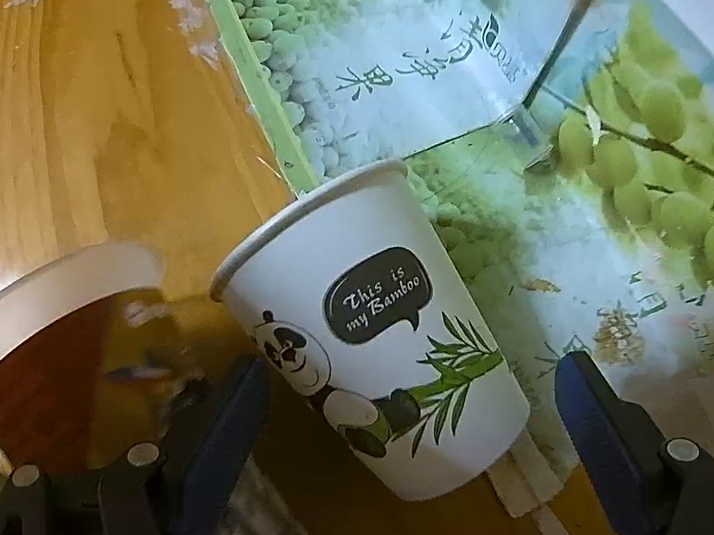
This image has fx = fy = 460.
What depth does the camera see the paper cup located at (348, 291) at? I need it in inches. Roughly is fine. around 4in
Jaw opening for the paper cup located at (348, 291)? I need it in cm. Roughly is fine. around 5cm
